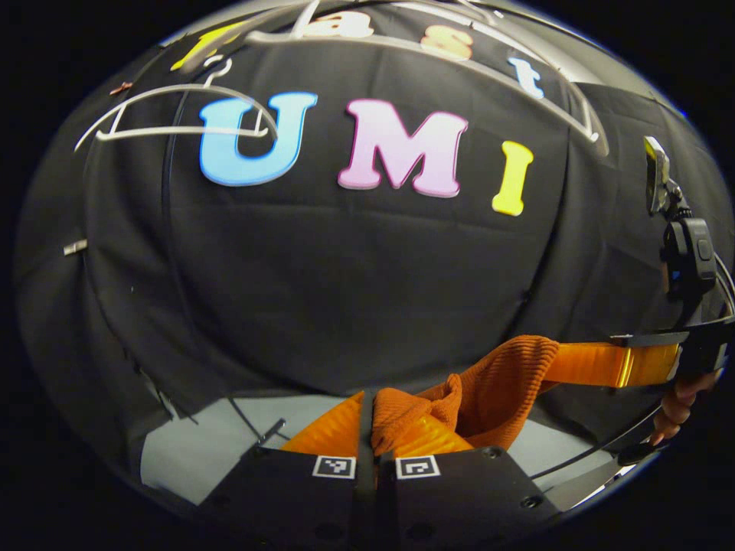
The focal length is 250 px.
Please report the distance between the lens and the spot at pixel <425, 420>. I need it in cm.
around 9.4 centimetres

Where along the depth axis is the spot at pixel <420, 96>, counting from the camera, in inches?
around 20.3 inches

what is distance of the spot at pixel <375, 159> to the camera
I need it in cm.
around 57.5 centimetres

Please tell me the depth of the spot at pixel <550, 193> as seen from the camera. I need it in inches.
around 28.4 inches

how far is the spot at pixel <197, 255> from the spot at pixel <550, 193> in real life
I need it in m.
around 1.250 metres

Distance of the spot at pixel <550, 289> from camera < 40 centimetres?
no

